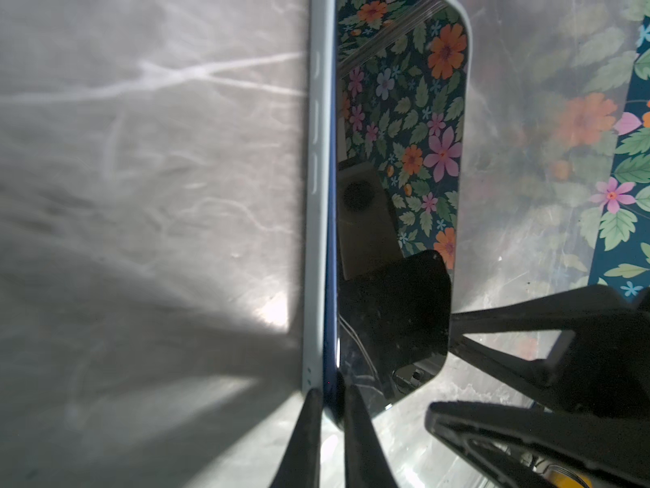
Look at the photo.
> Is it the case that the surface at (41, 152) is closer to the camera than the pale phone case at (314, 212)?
Yes.
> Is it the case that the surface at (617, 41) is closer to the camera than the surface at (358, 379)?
No.
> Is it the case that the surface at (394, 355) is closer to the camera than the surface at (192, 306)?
No.
